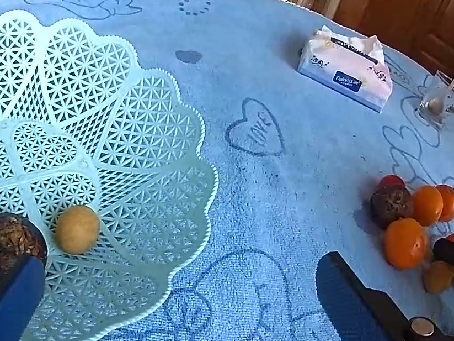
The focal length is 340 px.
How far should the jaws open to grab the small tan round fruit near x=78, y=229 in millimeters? 25 mm
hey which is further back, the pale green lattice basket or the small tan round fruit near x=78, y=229 the pale green lattice basket
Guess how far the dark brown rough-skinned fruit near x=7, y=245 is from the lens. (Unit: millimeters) 146 mm
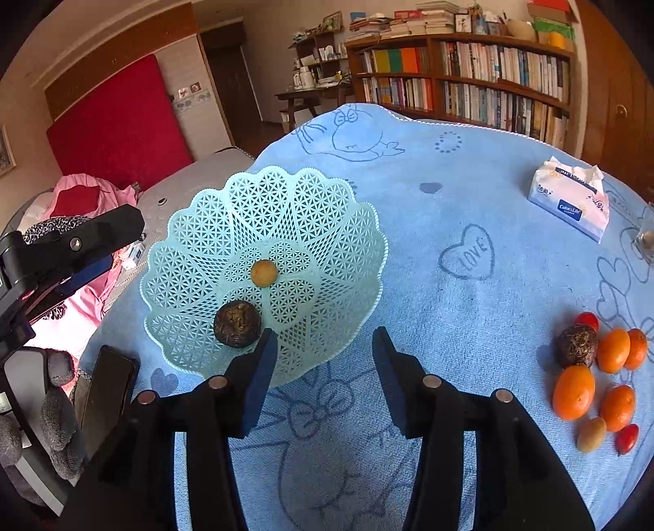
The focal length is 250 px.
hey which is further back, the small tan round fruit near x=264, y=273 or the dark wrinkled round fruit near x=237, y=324 the small tan round fruit
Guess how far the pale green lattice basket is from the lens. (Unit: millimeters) 256 mm
